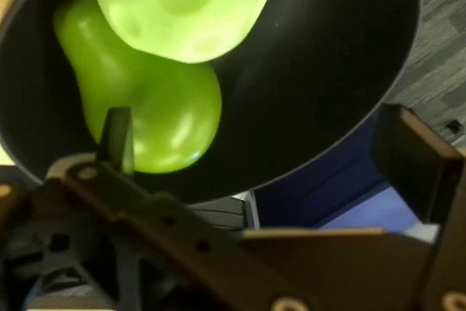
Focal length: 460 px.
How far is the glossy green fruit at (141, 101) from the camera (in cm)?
20.4
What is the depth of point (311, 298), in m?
0.070
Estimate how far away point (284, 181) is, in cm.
184.8
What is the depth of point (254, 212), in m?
1.409
